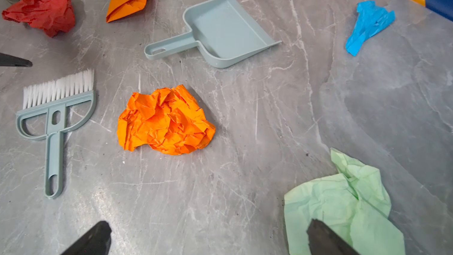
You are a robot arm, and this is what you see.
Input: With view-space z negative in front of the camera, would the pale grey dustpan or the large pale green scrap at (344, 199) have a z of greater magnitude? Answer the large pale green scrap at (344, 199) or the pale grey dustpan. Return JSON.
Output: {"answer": "the pale grey dustpan"}
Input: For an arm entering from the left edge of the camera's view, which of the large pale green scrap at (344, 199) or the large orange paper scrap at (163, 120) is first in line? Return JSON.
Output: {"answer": "the large orange paper scrap"}
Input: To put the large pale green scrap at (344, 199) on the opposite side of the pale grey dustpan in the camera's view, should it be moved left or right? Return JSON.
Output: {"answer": "left"}
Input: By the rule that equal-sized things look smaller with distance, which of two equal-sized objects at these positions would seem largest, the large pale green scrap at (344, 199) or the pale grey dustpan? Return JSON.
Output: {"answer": "the large pale green scrap"}
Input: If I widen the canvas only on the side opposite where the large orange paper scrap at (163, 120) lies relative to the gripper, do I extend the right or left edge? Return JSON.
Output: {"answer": "right"}
